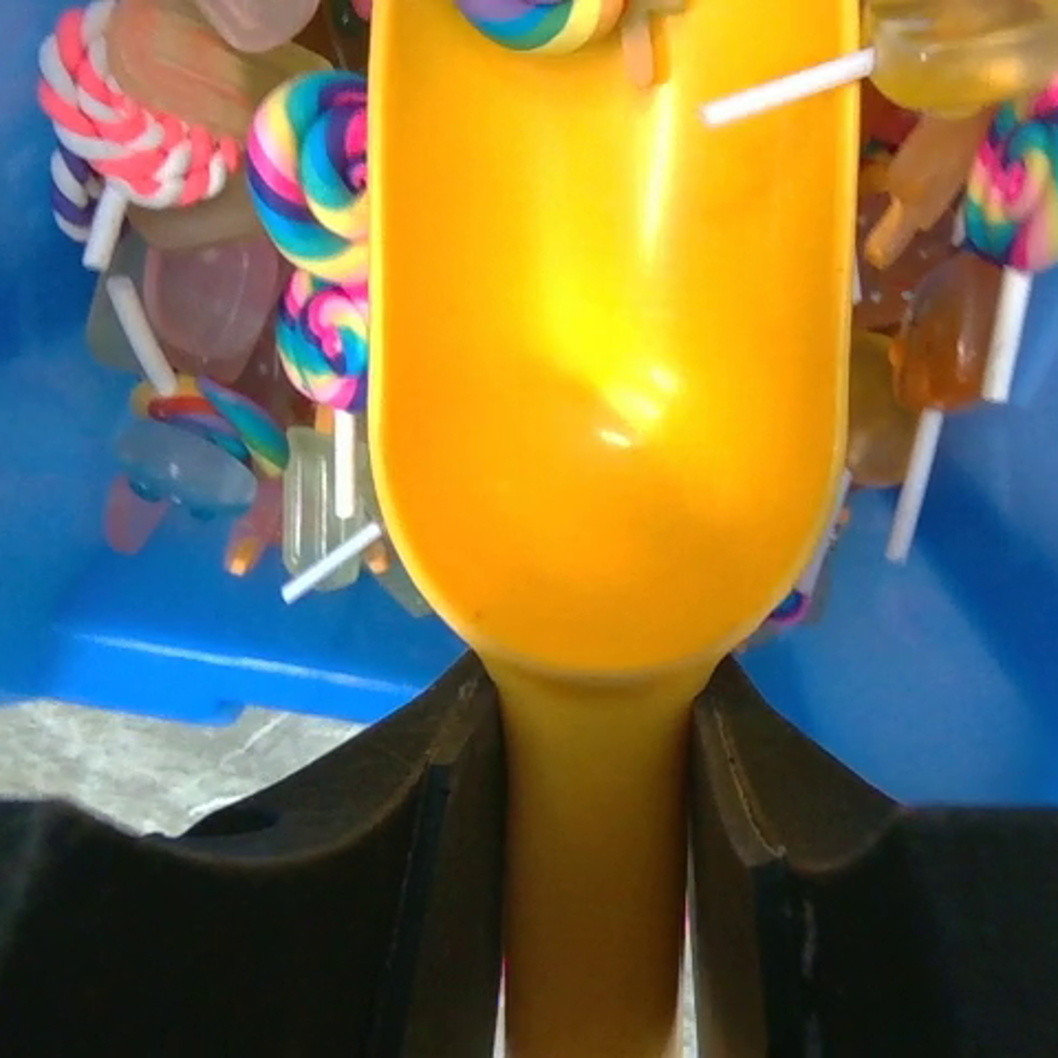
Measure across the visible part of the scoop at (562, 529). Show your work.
Physical size ~ 5.2 cm
Endpoints: (389, 529), (823, 529)
Size in the image = 823 - 389 = 434 px
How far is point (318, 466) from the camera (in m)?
0.162
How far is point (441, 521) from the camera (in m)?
0.117
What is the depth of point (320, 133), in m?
0.122
